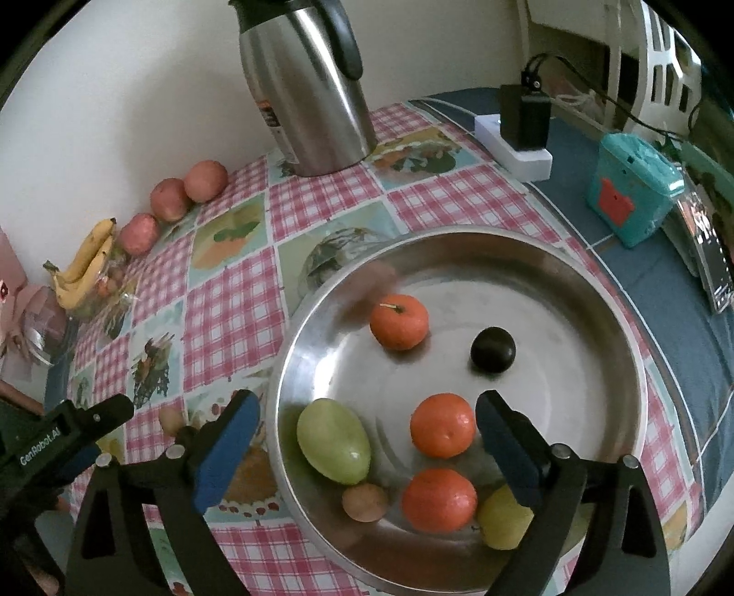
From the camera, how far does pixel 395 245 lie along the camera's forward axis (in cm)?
18.6

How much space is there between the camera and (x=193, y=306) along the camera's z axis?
264 millimetres

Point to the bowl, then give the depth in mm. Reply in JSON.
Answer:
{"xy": [574, 284], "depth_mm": 147}

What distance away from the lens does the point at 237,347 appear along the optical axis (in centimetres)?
22.2

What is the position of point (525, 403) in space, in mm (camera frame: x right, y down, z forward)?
(100, 55, 149)

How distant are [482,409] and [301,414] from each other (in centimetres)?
9.8

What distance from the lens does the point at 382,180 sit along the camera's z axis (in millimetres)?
273

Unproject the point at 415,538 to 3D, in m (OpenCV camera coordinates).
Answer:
(0.029, 0.131, 0.125)

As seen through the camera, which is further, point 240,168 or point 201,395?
point 240,168

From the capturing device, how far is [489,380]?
162 mm

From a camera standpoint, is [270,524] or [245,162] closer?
[270,524]

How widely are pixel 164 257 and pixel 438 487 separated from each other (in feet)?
1.408

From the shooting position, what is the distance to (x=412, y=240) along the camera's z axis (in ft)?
0.606

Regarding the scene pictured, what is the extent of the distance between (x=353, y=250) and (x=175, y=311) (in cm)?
21.7

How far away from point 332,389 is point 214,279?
7.44 inches

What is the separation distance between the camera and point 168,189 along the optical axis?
0.338m

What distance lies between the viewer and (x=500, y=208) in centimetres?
22.1

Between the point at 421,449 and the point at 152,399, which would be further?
the point at 152,399
